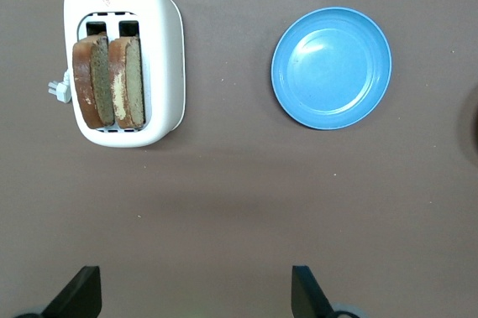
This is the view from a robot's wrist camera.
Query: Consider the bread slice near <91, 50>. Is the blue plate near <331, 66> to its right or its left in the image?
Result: right
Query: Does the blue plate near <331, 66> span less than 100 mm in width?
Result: no
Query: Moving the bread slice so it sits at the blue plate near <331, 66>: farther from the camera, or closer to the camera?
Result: farther
